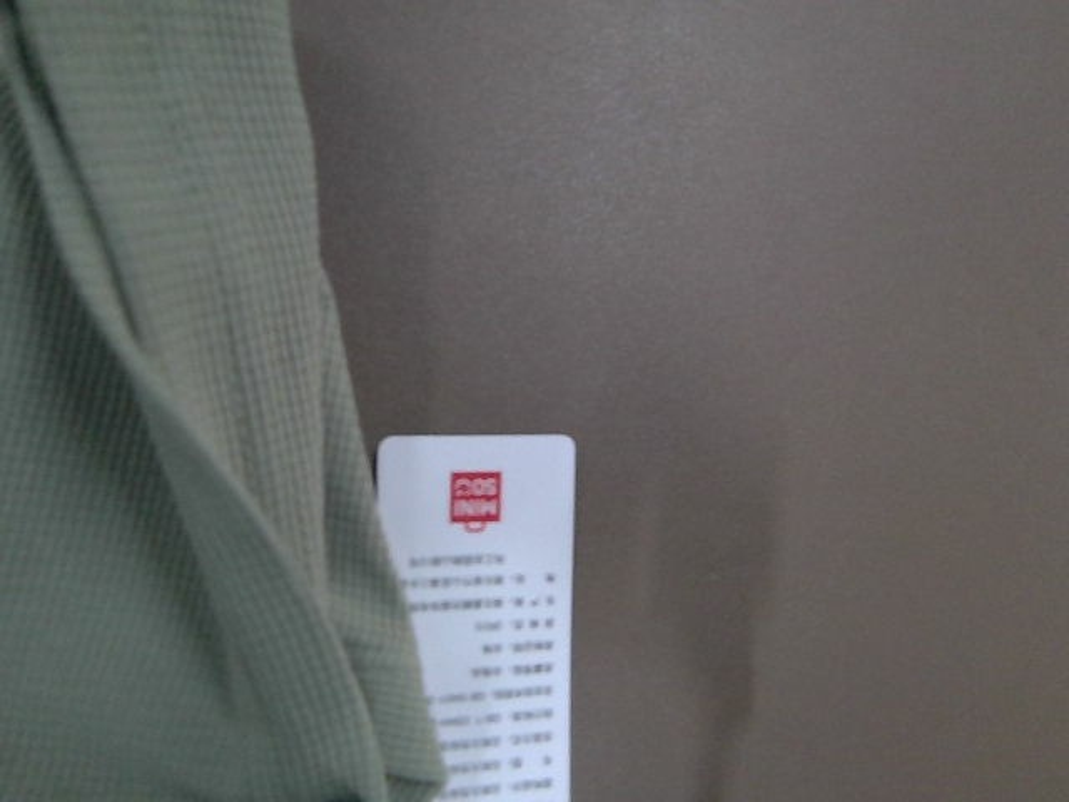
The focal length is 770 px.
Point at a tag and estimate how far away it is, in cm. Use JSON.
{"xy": [476, 508], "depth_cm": 15.8}
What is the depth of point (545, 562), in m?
0.161
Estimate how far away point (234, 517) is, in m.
0.132
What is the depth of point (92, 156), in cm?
13.4
